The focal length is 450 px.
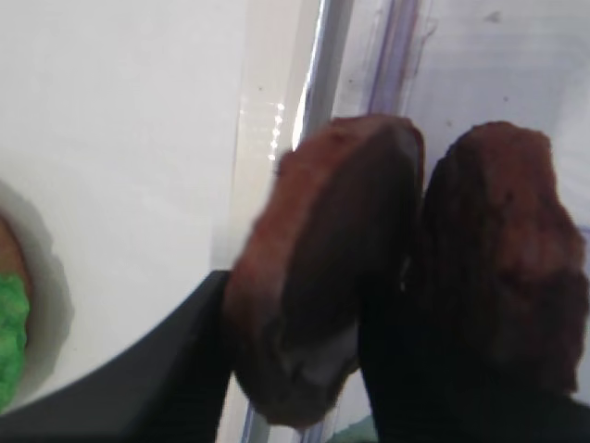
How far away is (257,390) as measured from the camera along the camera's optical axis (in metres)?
0.11

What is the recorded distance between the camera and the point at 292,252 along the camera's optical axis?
0.09 m

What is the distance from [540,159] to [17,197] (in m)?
0.18

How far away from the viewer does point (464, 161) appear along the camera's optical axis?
0.11 metres

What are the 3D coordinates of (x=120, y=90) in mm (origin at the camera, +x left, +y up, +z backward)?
(65, 49, -168)

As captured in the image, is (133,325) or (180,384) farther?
(133,325)

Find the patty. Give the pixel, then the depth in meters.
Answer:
(323, 232), 0.098 meters

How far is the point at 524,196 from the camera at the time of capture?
8.8 centimetres

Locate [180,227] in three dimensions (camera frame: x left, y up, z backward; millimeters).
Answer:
(45, -2, -179)

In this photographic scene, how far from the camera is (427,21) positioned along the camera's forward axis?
0.15m

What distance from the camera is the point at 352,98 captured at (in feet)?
0.53

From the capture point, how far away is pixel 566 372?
78 millimetres

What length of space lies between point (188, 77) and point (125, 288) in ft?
0.29

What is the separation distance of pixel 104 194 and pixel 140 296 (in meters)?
0.04

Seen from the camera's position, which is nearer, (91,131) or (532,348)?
(532,348)

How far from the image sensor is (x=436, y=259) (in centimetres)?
12.0

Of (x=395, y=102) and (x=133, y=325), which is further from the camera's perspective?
(x=133, y=325)
